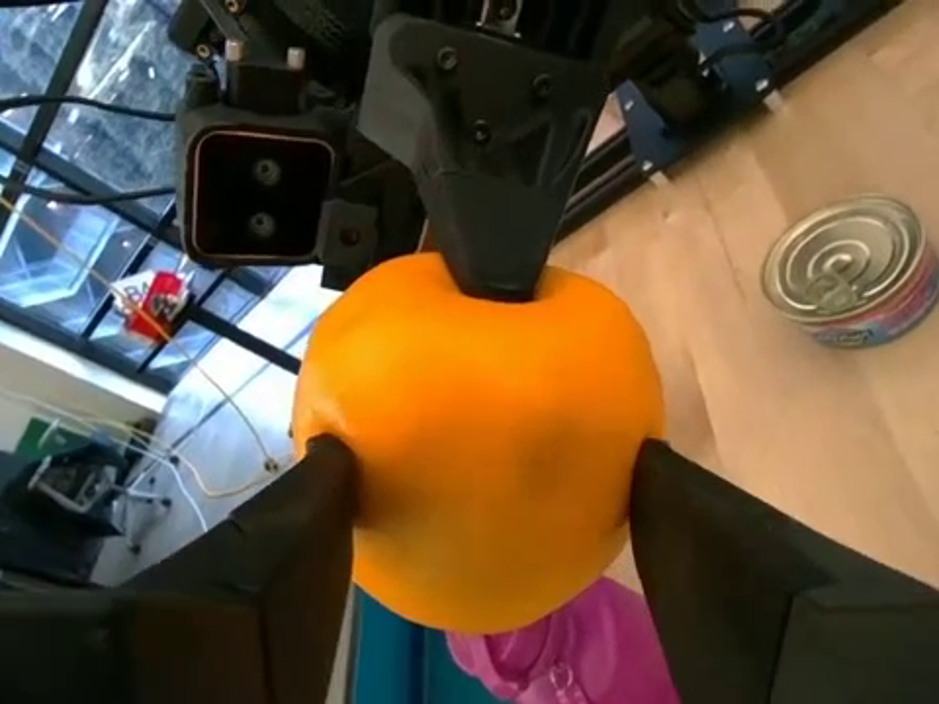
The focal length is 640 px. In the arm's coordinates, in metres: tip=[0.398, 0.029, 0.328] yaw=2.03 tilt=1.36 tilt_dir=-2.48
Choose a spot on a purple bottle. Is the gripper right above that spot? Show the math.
Purple bottle: at (581, 658)
Where the gripper would land: (475, 469)
Gap right in the picture ≈ -0.080 m (as if seen from straight overhead; perspective puts the point's pixel right of the landing spot)
Gap up in the picture ≈ 0.059 m (as if seen from straight overhead; perspective puts the point's pixel below the landing spot)
Picture right, in the arm's axes = (cos(yaw), sin(yaw)) = (cos(2.03), sin(2.03)) = (-0.443, 0.896)
Picture up, in the arm's axes = (-sin(yaw), cos(yaw)) = (-0.896, -0.443)
Move = gap right × picture right + gap up × picture up = -0.080 × (-0.443, 0.896) + 0.059 × (-0.896, -0.443) = (-0.017, -0.098) m
Target = tip + move = (0.398, 0.029) + (-0.017, -0.098) = (0.381, -0.069) m
Distance to move = √((-0.017)² + (-0.098)²) = 0.099 m
Lined up (within 0.02 m)? 0.099 ≥ 0.02, so no
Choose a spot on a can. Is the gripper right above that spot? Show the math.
Can: at (851, 266)
Where the gripper would land: (475, 469)
Gap right in the picture ≈ 0.107 m
Gap up in the picture ≈ 0.245 m
Picture right, in the arm's axes = (cos(yaw), sin(yaw)) = (cos(2.03), sin(2.03)) = (-0.443, 0.896)
Picture up, in the arm's axes = (-sin(yaw), cos(yaw)) = (-0.896, -0.443)
Move = gap right × picture right + gap up × picture up = 0.107 × (-0.443, 0.896) + 0.245 × (-0.896, -0.443) = (-0.267, -0.013) m
Target = tip + move = (0.398, 0.029) + (-0.267, -0.013) = (0.131, 0.016) m
Distance to move = √((-0.267)² + (-0.013)²) = 0.267 m
Lined up (within 0.02 m)? 0.267 ≥ 0.02, so no
